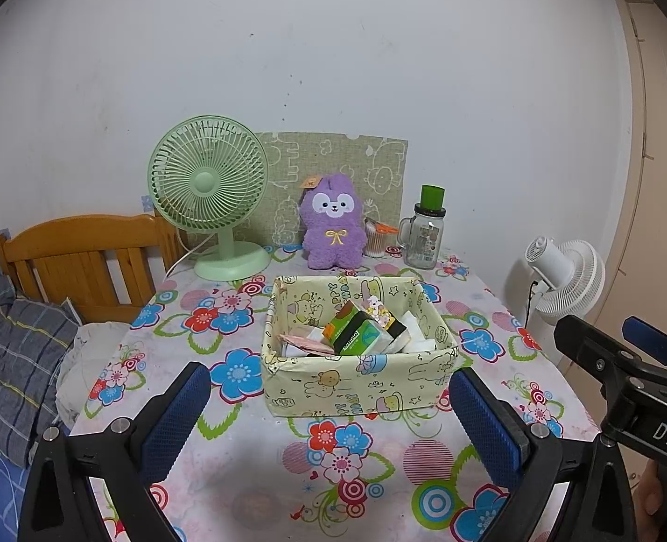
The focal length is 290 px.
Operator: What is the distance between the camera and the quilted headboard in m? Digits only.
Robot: not in this picture
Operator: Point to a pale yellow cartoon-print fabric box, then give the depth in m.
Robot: column 349, row 389, 0.265 m
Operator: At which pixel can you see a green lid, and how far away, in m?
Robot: column 432, row 198, 0.580 m
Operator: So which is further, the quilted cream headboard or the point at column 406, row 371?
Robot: no quilted cream headboard in view
